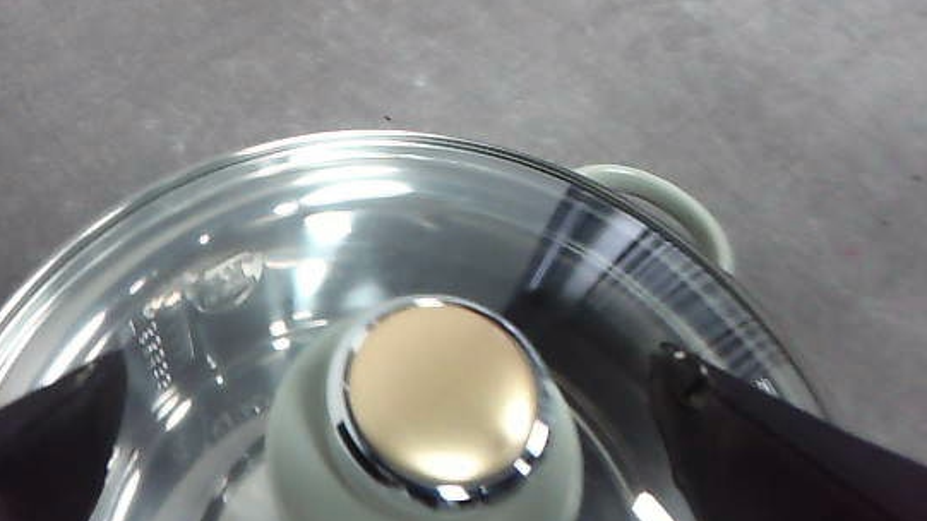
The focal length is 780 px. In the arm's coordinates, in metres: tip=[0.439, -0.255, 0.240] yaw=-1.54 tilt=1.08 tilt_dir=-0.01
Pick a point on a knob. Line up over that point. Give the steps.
Knob: at (424, 455)
Going straight down, the gripper lands at: (382, 444)
Offset right in the image ≈ 0.008 m
Offset up in the image ≈ -0.002 m
Image right, in the arm's axes = (cos(yaw), sin(yaw)) = (cos(-1.54), sin(-1.54)) = (0.031, -1.000)
Image up, in the arm's axes = (-sin(yaw), cos(yaw)) = (1.000, 0.031)
Move = offset right * image right + offset up * image up = 0.008 * (0.031, -1.000) + (-0.002) * (1.000, 0.031) = (-0.002, -0.008) m
New position = tip + move = (0.439, -0.255) + (-0.002, -0.008) = (0.437, -0.263) m
Length of the move = sqrt((-0.002)^2 + (-0.008)^2) = 0.008 m
Lined up to begin with (within 0.02 m)? 0.008 < 0.02, so yes
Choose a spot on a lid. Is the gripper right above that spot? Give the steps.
Lid: at (261, 268)
Going straight down, the gripper lands at: (382, 444)
Offset right in the image ≈ -0.038 m
Offset up in the image ≈ 0.094 m
Image right, in the arm's axes = (cos(yaw), sin(yaw)) = (cos(-1.54), sin(-1.54)) = (0.031, -1.000)
Image up, in the arm's axes = (-sin(yaw), cos(yaw)) = (1.000, 0.031)
Move = offset right * image right + offset up * image up = -0.038 * (0.031, -1.000) + 0.094 * (1.000, 0.031) = (0.093, 0.041) m
New position = tip + move = (0.439, -0.255) + (0.093, 0.041) = (0.532, -0.214) m
Length of the move = sqrt(0.093^2 + 0.041^2) = 0.102 m
Lined up (within 0.02 m)? 0.102 >= 0.02, so no
